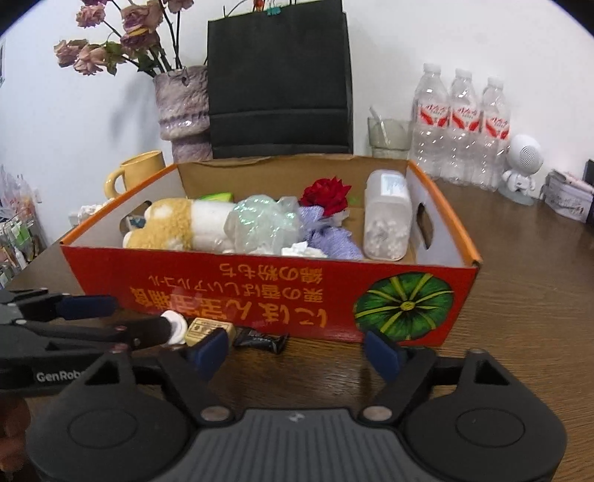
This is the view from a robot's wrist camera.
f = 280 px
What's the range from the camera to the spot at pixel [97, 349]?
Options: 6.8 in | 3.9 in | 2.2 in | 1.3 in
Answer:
3.9 in
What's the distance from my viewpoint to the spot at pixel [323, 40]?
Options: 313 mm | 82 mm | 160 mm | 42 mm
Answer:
313 mm
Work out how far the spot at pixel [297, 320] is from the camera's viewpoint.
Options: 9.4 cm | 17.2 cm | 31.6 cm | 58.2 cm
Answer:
17.2 cm
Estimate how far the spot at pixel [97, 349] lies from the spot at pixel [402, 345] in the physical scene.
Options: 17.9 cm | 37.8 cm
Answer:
17.9 cm
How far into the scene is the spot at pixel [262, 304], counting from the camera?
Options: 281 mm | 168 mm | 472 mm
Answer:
168 mm
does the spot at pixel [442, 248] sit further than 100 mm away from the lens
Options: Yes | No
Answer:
Yes
